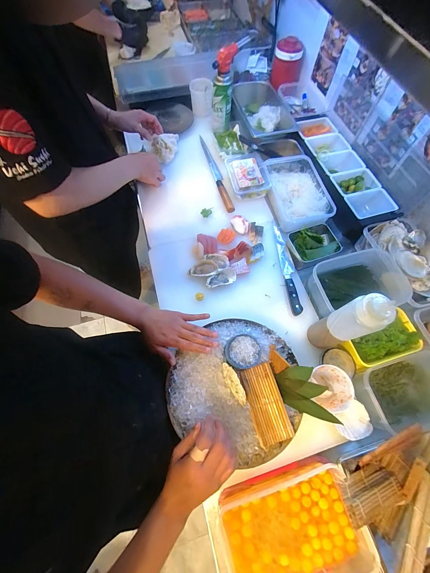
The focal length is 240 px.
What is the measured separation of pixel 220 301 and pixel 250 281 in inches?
4.03

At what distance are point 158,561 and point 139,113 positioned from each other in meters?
1.041

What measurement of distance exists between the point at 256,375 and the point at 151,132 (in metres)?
0.853

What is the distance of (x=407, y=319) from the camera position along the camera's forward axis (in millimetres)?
590

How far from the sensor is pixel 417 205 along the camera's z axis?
0.687m

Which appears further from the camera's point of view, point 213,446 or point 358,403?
point 358,403

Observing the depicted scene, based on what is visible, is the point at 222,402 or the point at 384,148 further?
the point at 384,148

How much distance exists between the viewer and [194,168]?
2.847 ft

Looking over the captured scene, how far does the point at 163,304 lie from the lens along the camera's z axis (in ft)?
2.081

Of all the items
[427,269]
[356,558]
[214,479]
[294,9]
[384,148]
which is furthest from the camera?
[294,9]

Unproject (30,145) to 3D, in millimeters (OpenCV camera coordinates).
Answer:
(-310, -237, 404)

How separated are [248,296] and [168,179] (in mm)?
524

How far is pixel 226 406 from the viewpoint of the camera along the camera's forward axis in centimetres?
47.4

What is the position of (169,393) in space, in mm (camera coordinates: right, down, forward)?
(-91, 218, 488)

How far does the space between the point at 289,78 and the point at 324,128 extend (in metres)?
0.305

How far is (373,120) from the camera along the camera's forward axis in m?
0.749

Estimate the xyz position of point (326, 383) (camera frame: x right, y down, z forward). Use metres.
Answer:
(0.256, 0.222, 0.551)

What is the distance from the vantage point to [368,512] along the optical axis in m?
0.410

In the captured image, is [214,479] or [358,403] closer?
[214,479]

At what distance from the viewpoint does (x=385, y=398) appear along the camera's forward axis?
562mm

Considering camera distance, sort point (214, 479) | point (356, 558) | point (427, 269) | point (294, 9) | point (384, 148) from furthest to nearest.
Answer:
point (294, 9) > point (384, 148) > point (427, 269) > point (356, 558) > point (214, 479)

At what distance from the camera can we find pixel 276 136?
2.817 feet

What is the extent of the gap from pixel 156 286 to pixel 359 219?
61.2cm
